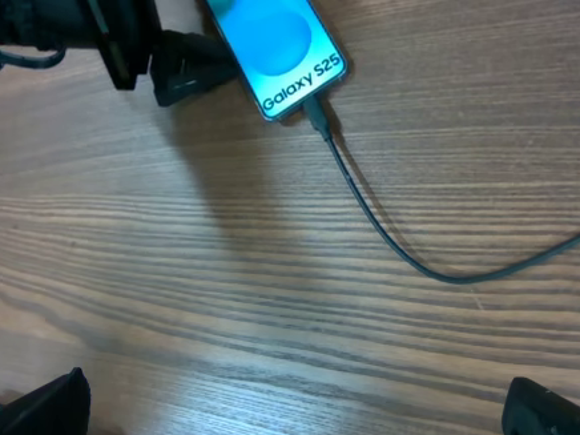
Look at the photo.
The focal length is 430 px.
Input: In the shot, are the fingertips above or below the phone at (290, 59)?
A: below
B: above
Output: A
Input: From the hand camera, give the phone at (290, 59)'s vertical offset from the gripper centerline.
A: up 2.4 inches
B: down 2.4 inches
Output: A
